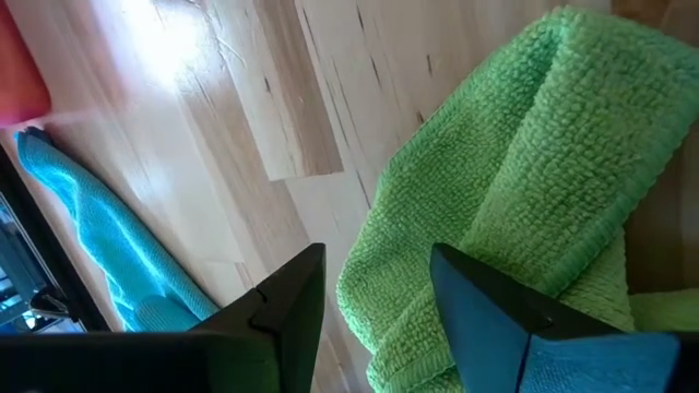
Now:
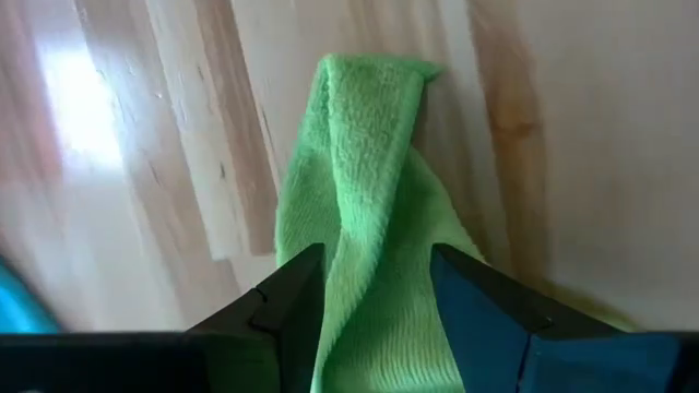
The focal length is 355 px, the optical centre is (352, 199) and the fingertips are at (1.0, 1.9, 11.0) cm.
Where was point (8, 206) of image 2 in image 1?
[94, 132]
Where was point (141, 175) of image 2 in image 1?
[191, 93]
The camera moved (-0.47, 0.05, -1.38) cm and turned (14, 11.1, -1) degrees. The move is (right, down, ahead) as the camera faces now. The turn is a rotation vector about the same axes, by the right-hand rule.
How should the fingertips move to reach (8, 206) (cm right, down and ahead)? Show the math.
Same point in image 1: (94, 132)
Lens distortion: small
Corrected for the turn = (94, 132) rotated by (-14, -11.1, 1) degrees = (-22, 210)
Parallax in x = -22 − 8 = -30 px
Pixels from centre = -22 − 352 = -374 px
Depth = (focal length × move right − pixels from centre × move ahead) / parallax = (355 × (-0.47) − (-374) × (-1.38)) / (-30) = (-166.85 − 516.12) / (-30) = -682.97 / (-30) = 22.8 cm
Right of the camera ≈ -22.4 cm
Down from the camera ≈ 0.5 cm
From the fingertips = (right, down, depth) − fingertips = (-22.4, 0.5, 22.8) − (1.0, 1.9, 11.0) = (-23.4, -1.4, 11.8) cm
If I closed now, would that point be between the fingertips? no
